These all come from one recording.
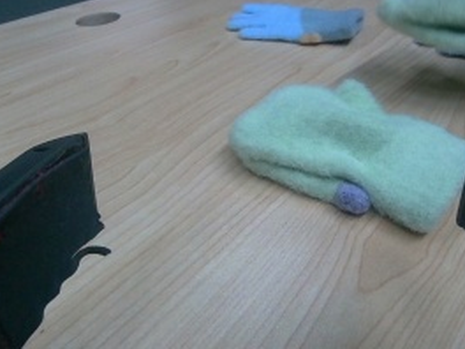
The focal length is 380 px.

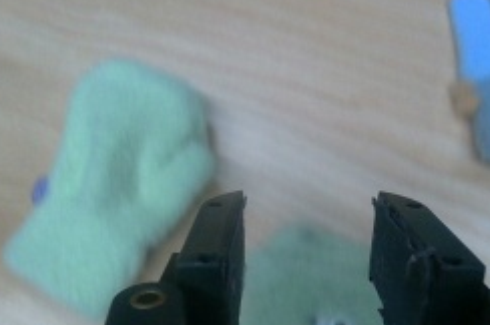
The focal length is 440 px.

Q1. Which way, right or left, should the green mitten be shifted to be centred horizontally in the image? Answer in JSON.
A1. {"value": "right"}

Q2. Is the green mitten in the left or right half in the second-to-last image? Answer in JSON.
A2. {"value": "right"}

